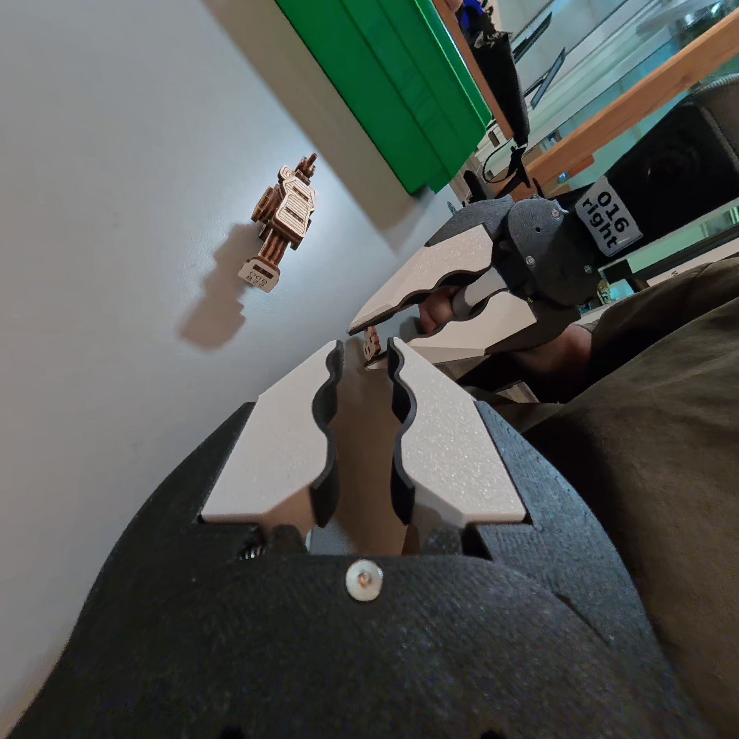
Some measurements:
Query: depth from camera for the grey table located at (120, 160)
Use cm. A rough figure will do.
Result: 14 cm
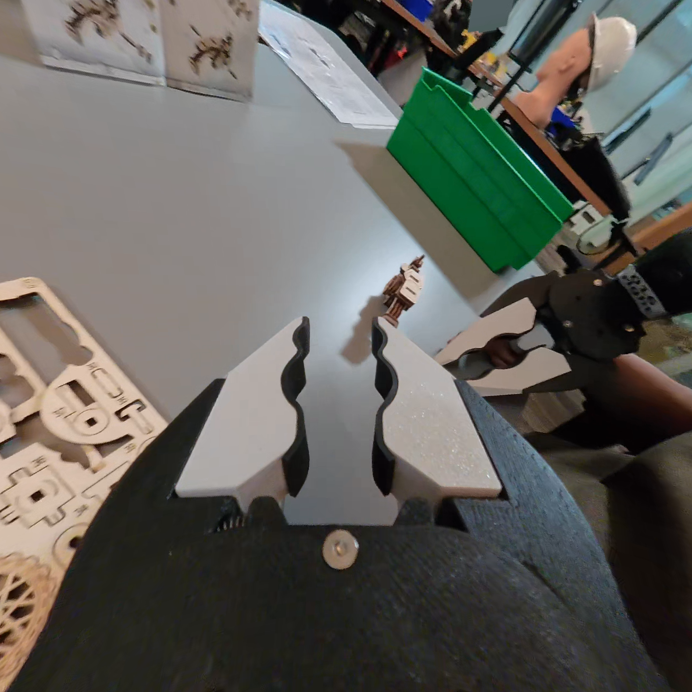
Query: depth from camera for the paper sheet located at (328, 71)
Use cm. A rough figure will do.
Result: 50 cm
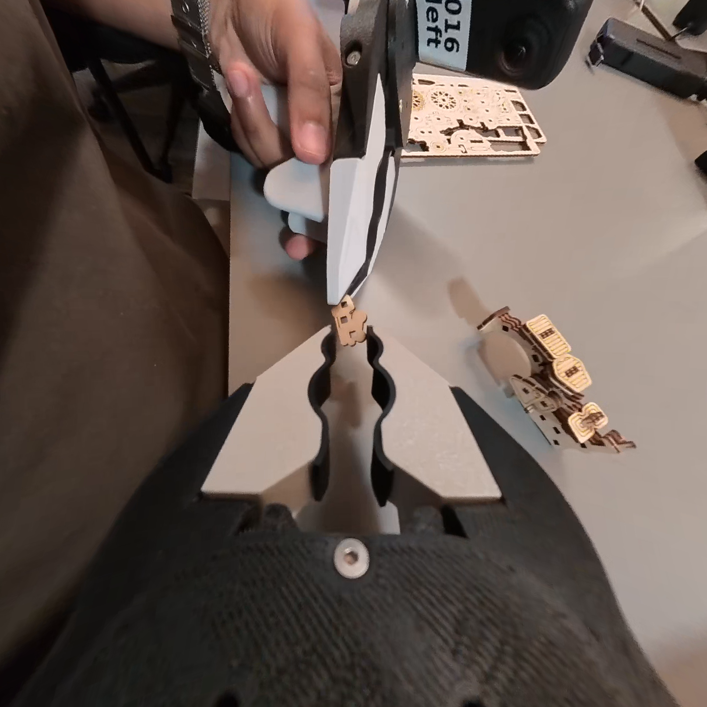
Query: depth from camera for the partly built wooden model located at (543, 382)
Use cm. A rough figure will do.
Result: 16 cm
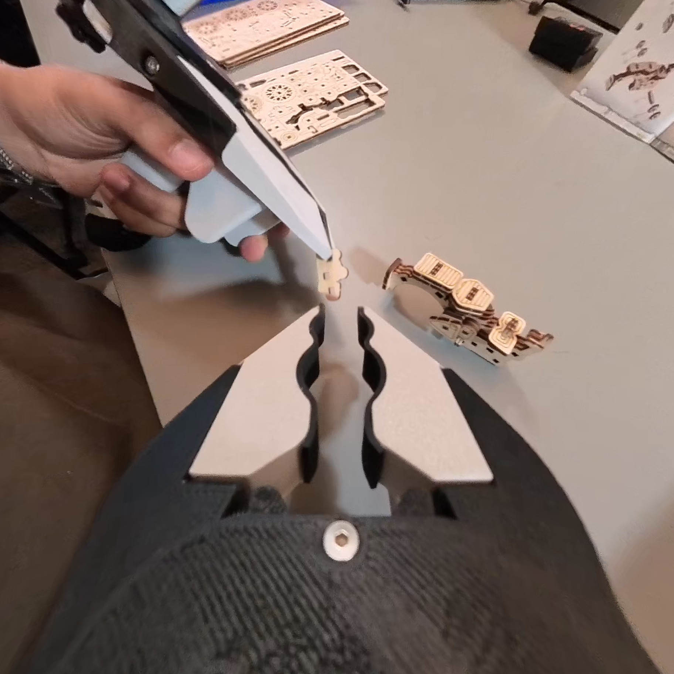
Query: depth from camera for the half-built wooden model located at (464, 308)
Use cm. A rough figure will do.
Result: 15 cm
